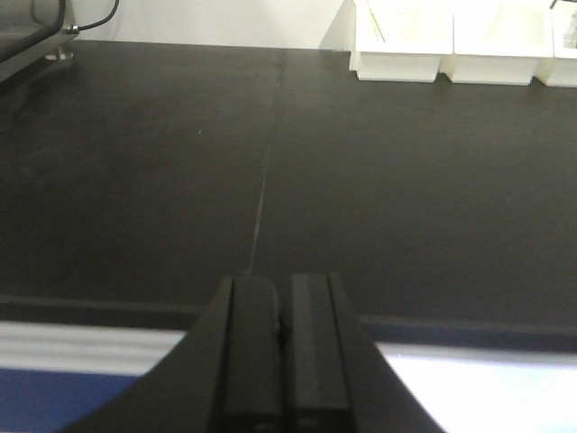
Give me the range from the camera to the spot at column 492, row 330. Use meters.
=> About 0.309 m
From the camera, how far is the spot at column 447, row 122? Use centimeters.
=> About 61.9 cm
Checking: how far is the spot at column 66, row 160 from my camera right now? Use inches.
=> About 19.5 in
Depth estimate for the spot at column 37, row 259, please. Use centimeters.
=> About 36.0 cm
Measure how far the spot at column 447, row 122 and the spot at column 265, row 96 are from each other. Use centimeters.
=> About 26.7 cm
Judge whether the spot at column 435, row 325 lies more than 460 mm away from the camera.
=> No
